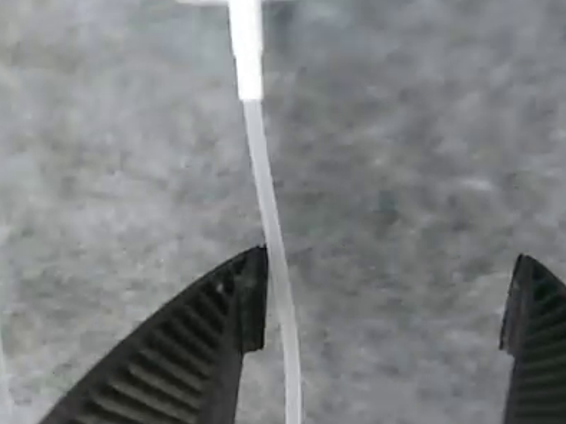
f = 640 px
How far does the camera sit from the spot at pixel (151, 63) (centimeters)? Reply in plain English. 12.4 centimetres, roughly.
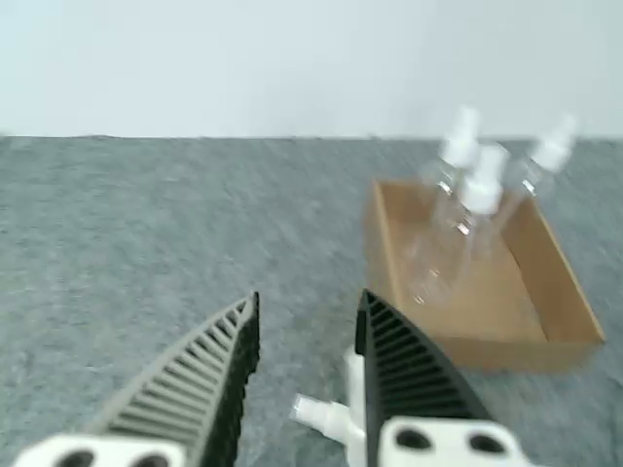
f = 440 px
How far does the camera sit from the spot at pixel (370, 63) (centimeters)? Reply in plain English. 41.2 centimetres, roughly.
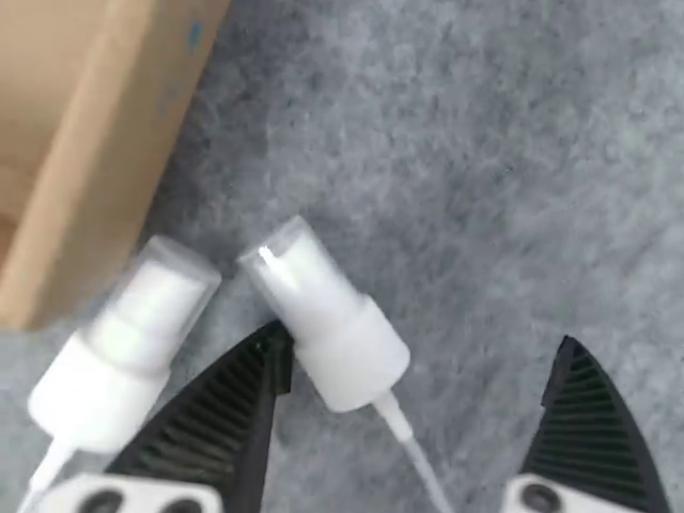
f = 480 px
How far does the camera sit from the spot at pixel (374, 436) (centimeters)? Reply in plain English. 12.4 centimetres, roughly.
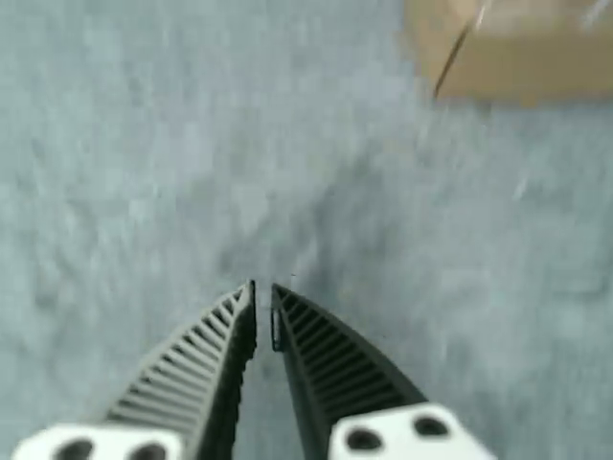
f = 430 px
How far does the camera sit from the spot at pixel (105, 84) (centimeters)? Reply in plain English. 19.9 centimetres, roughly.
